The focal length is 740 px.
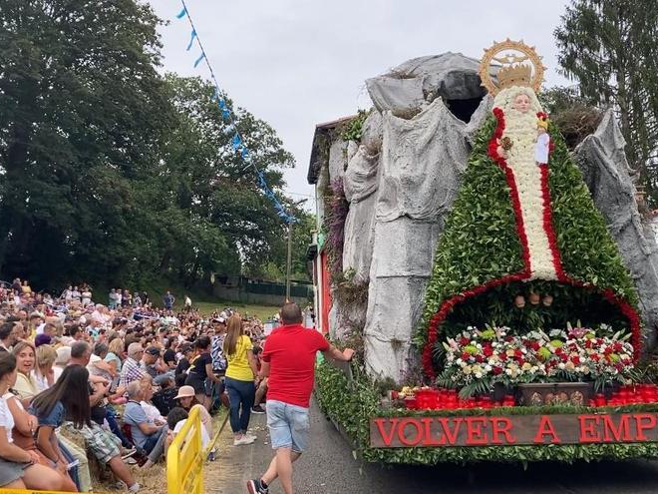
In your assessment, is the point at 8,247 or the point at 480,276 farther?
the point at 8,247

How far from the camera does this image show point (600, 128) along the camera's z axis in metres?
9.10

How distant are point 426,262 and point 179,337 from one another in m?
12.3

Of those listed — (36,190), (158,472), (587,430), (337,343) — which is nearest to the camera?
(587,430)

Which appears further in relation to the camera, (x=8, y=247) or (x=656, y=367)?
(x=8, y=247)

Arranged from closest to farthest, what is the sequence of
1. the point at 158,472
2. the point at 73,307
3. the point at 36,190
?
the point at 158,472, the point at 73,307, the point at 36,190

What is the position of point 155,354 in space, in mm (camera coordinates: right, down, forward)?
(-2922, 1811, 12522)

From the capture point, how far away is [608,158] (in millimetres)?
8879

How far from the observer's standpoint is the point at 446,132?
29.0 ft

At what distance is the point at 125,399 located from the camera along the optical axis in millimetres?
9645

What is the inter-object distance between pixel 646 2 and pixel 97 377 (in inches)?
1084

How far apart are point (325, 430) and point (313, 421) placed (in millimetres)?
1063

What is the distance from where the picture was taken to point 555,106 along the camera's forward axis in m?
11.1

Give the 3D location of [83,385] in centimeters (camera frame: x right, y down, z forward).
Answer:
(-216, 122, 658)

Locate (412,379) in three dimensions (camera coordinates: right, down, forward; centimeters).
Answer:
(92, 146, 813)

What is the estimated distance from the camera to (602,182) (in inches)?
349

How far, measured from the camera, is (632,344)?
27.1 ft

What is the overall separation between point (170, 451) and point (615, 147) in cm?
691

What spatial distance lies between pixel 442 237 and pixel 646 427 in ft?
9.37

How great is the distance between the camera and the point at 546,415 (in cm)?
693

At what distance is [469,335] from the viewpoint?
814cm

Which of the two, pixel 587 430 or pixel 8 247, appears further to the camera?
pixel 8 247

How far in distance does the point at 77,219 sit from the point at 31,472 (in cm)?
3559
